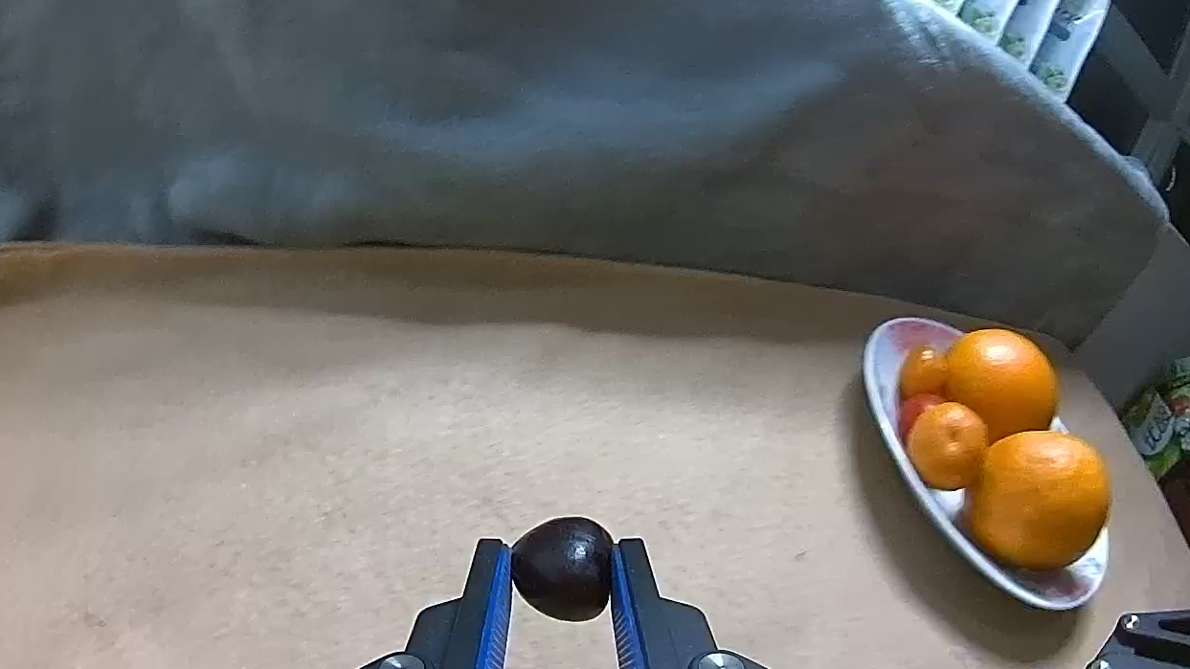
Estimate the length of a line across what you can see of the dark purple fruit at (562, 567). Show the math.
True size ≈ 2.2 cm
Edges: (562, 517), (562, 619)
Apparent size = 619 - 517 = 102 px
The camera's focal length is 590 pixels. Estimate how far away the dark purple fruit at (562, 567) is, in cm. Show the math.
Depth = focal length × true size / apparent size = 590 × 2.2 / 102 = 12.7 cm
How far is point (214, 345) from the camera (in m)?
0.198
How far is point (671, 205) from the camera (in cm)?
23.1
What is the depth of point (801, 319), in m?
0.288
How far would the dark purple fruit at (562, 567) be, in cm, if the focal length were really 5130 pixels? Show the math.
Depth = focal length × true size / apparent size = 5130 × 2.2 / 102 = 110.6 cm
